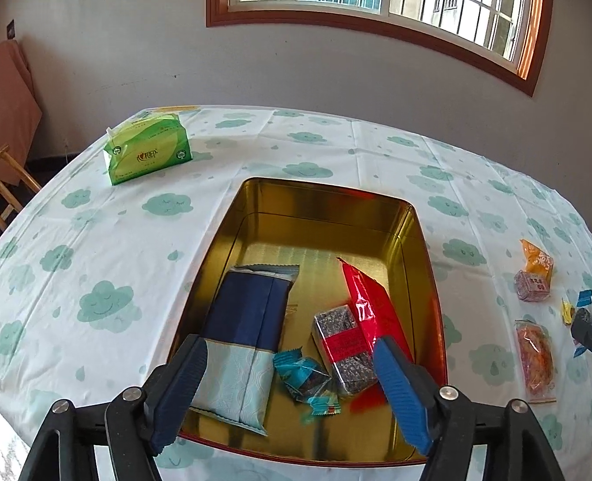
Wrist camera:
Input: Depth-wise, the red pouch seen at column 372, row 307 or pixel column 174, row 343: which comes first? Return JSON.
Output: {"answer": "pixel column 174, row 343"}
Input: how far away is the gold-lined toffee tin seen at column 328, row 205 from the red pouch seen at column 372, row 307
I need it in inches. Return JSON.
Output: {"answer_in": 5.1}
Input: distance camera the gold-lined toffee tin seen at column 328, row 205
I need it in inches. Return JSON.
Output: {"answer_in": 11.0}
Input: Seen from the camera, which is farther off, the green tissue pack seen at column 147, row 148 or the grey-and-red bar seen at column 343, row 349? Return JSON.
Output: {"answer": "green tissue pack"}
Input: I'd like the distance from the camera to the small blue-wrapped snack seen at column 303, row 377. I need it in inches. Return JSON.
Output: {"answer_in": 6.1}
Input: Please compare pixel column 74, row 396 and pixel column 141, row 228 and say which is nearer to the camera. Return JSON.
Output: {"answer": "pixel column 74, row 396"}
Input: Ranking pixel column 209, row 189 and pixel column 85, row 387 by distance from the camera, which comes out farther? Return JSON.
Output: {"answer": "pixel column 209, row 189"}
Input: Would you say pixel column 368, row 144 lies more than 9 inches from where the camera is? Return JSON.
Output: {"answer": true}
